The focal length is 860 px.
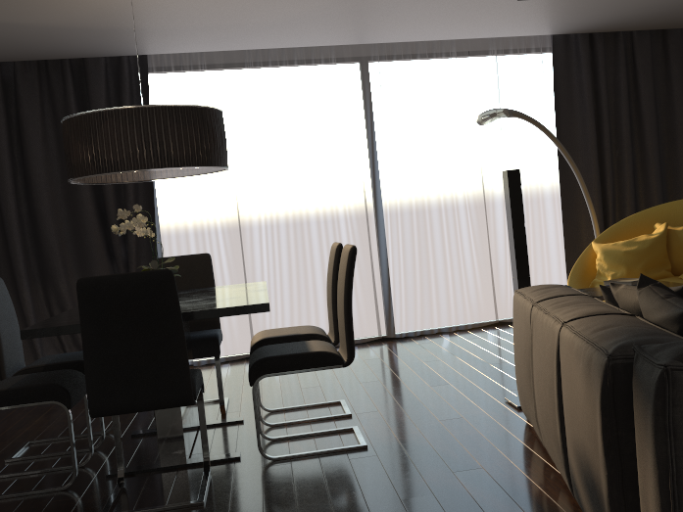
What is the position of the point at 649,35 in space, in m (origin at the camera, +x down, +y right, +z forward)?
(-1.98, 2.76, 7.53)

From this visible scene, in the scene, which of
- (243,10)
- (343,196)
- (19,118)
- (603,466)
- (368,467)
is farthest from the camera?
(343,196)

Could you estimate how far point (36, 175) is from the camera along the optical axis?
677cm

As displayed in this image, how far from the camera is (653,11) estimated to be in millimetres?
6651

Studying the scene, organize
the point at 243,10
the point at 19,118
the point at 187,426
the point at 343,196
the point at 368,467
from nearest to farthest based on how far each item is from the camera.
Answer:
the point at 368,467
the point at 187,426
the point at 243,10
the point at 19,118
the point at 343,196

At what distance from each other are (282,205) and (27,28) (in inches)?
98.6

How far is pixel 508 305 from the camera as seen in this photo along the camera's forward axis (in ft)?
25.4

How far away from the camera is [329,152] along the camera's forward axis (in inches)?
293

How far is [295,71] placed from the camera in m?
7.37

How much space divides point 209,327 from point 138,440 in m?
1.00

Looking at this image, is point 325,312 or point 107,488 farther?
point 325,312

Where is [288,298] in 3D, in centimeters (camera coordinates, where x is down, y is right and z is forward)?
(36, -44, 736)

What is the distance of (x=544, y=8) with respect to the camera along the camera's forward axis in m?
6.23

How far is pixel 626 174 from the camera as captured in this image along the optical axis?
24.8 ft

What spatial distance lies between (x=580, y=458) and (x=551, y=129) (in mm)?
5679

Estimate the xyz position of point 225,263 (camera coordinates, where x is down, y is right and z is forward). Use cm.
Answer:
(6, -96, 728)

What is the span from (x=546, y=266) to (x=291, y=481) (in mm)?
4694

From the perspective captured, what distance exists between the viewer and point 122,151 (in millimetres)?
4112

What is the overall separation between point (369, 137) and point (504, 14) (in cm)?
171

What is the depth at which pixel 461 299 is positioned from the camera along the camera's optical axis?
766cm

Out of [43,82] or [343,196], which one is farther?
[343,196]

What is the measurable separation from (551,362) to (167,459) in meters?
1.98

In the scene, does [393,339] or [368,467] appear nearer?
[368,467]
